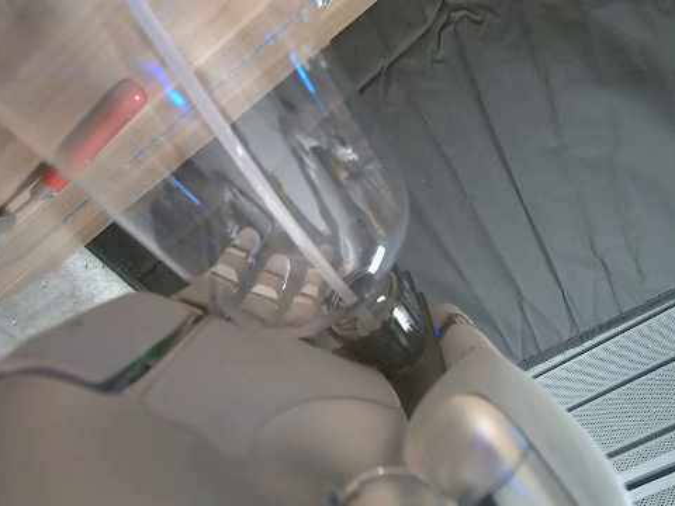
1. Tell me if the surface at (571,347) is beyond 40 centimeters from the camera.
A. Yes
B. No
A
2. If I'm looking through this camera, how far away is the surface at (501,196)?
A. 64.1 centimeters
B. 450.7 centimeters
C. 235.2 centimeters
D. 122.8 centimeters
A
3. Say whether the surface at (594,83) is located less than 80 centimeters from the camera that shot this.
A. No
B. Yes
B
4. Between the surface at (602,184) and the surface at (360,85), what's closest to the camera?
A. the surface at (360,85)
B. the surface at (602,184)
A
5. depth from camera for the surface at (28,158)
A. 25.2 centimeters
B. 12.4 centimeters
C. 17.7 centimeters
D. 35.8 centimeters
C
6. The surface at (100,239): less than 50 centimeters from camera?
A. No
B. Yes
A
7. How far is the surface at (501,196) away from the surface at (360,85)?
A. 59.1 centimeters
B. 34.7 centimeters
B
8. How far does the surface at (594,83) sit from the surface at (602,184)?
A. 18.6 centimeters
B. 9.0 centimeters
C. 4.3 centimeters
A
